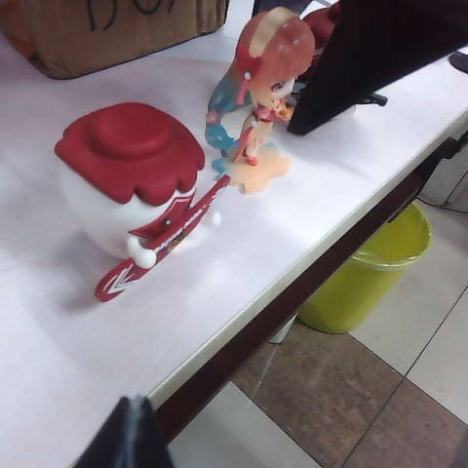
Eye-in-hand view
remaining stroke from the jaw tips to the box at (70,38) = 11.3 in
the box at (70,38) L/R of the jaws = Left
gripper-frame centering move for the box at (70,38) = 2.9 in left, then 1.9 in up
